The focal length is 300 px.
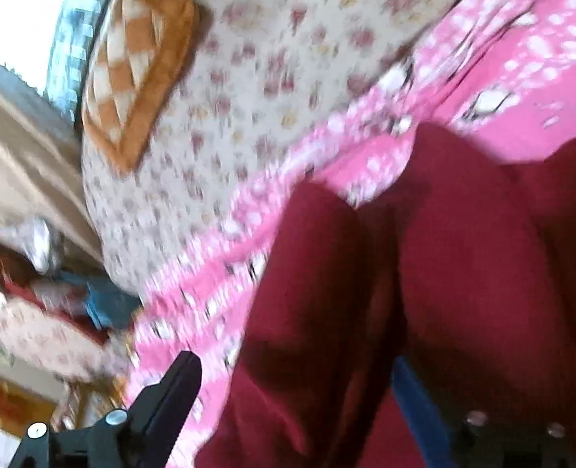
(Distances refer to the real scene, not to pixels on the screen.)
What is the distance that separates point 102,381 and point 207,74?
1.716 metres

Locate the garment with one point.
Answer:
[480,284]

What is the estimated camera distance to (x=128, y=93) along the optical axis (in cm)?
45.1

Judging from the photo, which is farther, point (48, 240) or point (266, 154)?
point (48, 240)

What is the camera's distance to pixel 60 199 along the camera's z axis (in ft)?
2.717

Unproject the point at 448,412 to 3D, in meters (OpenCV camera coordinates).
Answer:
(0.046, 0.049, 0.066)

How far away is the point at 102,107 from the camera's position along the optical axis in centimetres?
49.3

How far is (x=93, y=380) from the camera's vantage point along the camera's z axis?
1.330 m

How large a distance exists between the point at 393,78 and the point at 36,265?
1.430 m

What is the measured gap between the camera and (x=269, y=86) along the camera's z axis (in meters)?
0.373

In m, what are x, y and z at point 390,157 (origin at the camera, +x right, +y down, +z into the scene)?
(0.100, -0.078, 0.282)

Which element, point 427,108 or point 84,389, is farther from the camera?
point 84,389

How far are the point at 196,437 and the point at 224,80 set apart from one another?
512mm

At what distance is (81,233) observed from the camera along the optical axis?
91.5 centimetres

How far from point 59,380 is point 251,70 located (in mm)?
1854

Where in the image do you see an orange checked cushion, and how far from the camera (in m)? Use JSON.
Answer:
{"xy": [135, 67], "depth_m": 0.415}

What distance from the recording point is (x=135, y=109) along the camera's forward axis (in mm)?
468

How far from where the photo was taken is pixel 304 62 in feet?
1.084

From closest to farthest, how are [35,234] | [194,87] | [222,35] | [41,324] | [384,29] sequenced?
[384,29] → [222,35] → [194,87] → [35,234] → [41,324]
